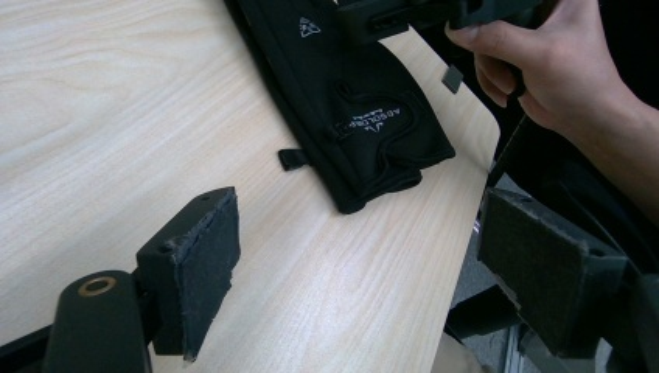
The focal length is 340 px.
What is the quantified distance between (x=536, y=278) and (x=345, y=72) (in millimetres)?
206

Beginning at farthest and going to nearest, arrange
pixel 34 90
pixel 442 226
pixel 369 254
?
pixel 442 226 → pixel 369 254 → pixel 34 90

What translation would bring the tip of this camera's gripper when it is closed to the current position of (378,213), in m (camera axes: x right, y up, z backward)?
(0.023, -0.012, -0.116)

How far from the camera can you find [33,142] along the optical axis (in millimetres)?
142

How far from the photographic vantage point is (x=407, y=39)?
1.159 ft

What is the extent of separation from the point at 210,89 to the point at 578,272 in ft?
0.639

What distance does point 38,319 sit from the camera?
0.120 meters

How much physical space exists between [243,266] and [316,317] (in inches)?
1.84

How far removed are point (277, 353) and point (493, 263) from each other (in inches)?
4.36

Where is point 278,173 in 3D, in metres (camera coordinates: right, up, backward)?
(-0.029, 0.007, -0.200)

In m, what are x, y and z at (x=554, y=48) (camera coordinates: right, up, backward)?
(0.138, 0.083, -0.204)

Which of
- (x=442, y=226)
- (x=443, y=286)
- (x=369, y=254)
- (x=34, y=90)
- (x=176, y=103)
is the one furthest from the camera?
(x=442, y=226)

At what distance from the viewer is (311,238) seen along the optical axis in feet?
0.633

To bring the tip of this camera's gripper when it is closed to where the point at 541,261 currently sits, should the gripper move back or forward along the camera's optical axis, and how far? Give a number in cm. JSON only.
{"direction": "back", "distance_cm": 3.8}

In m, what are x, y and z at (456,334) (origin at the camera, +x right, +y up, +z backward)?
(0.183, -0.214, -0.478)

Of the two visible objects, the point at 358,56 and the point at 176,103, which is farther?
the point at 358,56

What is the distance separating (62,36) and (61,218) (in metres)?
0.097

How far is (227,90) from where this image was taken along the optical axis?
206 millimetres

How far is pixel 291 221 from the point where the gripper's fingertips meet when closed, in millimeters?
86

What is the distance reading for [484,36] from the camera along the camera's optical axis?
20.2 centimetres

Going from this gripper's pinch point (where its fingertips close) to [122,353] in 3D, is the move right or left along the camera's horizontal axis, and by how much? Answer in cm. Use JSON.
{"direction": "left", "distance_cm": 3.8}

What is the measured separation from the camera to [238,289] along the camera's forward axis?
0.525 ft

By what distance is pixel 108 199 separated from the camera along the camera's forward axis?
0.147 meters

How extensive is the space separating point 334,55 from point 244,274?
0.566ft

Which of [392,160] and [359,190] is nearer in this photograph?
[359,190]

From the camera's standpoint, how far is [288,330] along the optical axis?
0.538 feet

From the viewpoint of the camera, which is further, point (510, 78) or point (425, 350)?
point (510, 78)
